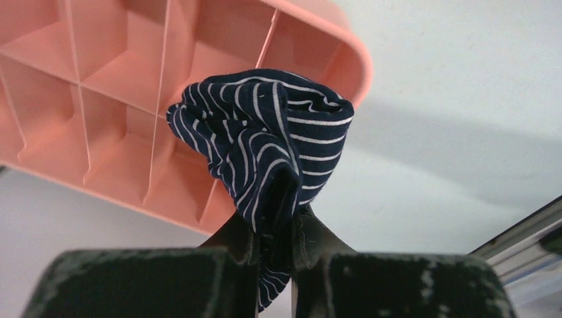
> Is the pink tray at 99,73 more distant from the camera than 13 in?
no
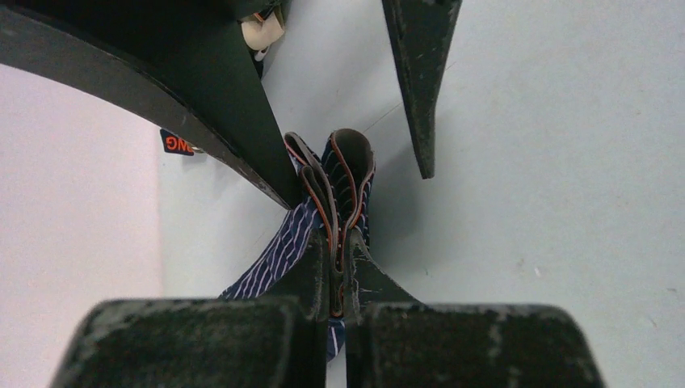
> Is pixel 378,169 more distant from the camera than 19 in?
no
